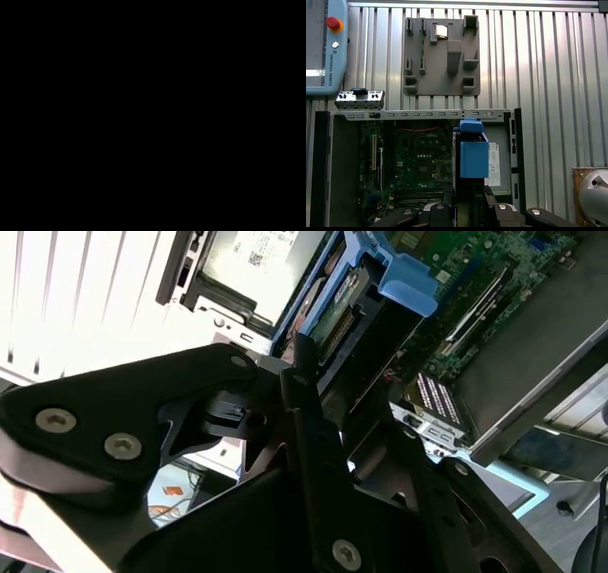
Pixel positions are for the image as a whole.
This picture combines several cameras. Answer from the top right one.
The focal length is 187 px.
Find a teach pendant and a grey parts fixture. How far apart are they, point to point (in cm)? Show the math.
Teach pendant: pixel (325, 42), depth ≈ 46.7 cm
Grey parts fixture: pixel (442, 54), depth ≈ 50.8 cm
Gap across the image ≈ 29.6 cm
Depth gap = 50.8 - 46.7 = 4.1 cm
Distance = √(gap across the image² + depth gap²) = √(29.6² + 4.1²) = 29.9 cm
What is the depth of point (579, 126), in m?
0.52
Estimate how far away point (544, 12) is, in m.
0.55
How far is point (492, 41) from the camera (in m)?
0.53
